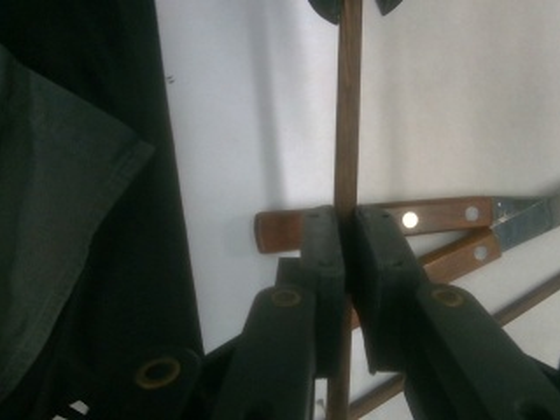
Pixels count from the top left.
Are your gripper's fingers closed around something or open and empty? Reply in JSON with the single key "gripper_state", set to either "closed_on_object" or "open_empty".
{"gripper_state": "closed_on_object"}
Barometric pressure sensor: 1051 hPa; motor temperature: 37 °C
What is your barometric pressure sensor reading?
My barometric pressure sensor reads 1051 hPa.
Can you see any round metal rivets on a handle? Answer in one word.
Yes
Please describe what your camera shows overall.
My dark gripper fingers are holding a thin brown stick above a pale surface. Beneath it lie two tools with riveted wooden handles and metal blades, with another thin brown stick towards the lower right. Dark fabric fills the left side of the view.
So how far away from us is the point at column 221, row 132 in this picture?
154mm
